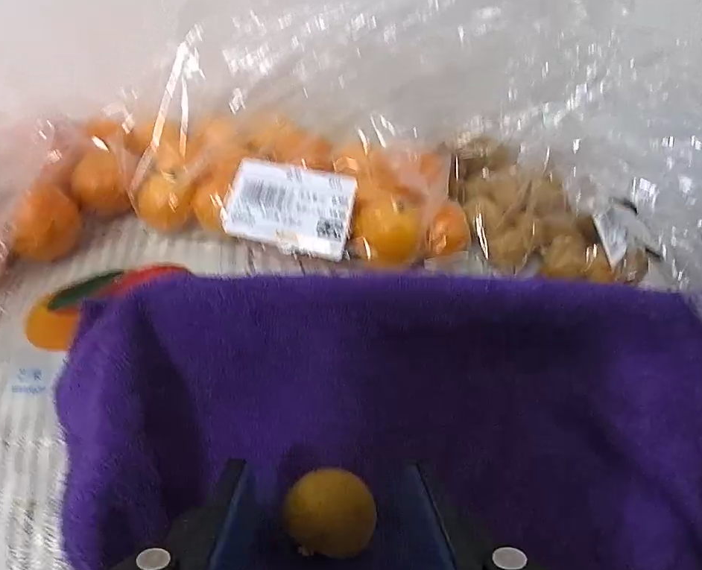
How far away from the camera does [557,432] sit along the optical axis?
168 millimetres

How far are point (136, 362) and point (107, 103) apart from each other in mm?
185

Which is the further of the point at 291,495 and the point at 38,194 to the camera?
the point at 38,194

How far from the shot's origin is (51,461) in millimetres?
132

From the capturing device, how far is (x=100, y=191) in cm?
20.9

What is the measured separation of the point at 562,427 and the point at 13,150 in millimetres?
280

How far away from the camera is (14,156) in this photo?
17.0 centimetres

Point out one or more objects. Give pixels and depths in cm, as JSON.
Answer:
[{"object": "purple towel", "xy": [487, 375], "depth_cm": 17.9}, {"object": "dull yellow fruit", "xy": [328, 512], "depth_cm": 11.3}]

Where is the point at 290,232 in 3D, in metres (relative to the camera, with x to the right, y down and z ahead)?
(-0.027, -0.024, 0.204)

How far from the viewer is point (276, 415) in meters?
0.15

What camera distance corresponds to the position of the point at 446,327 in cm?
17.2

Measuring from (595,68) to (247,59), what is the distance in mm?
186

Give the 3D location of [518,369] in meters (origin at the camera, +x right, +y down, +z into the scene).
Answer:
(0.071, 0.034, 0.183)

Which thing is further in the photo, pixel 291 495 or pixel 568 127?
pixel 568 127

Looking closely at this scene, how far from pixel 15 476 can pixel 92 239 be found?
12.8 cm

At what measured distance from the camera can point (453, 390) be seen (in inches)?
6.83

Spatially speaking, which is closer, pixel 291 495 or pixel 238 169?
pixel 291 495

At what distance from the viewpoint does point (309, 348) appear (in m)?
0.16
